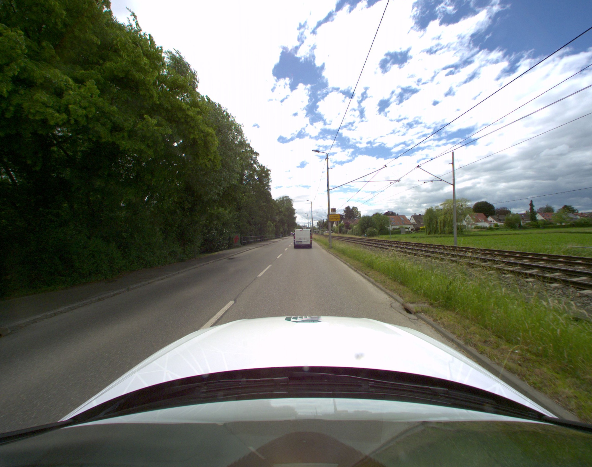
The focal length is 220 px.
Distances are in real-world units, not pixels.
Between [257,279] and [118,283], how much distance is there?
4745 millimetres

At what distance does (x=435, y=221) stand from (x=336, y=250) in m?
76.1

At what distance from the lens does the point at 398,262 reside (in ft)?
22.7

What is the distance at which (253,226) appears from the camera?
119ft

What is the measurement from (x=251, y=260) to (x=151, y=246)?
514 cm

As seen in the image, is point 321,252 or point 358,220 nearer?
point 321,252

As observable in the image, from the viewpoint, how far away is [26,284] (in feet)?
25.4

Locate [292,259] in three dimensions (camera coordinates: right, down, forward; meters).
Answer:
(-0.49, 1.59, 13.05)

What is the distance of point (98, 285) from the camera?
7.38 metres

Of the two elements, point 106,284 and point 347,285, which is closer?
point 347,285

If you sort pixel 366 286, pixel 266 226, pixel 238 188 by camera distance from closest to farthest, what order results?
pixel 366 286 < pixel 238 188 < pixel 266 226

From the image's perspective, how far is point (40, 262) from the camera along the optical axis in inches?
296

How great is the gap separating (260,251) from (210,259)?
21.0 ft

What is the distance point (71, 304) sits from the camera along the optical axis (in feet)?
17.3

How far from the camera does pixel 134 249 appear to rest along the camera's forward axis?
33.5 feet

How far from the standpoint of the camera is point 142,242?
1068cm

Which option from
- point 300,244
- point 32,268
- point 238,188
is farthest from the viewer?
point 300,244

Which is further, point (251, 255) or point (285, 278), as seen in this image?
point (251, 255)

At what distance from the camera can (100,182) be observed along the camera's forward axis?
7717mm

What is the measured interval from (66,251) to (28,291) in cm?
166

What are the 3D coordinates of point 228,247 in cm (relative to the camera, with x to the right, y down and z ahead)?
(-882, 183, 2739)

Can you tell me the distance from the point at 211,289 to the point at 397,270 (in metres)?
5.39

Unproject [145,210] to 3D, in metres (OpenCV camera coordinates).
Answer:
(-7.28, -1.00, 10.42)
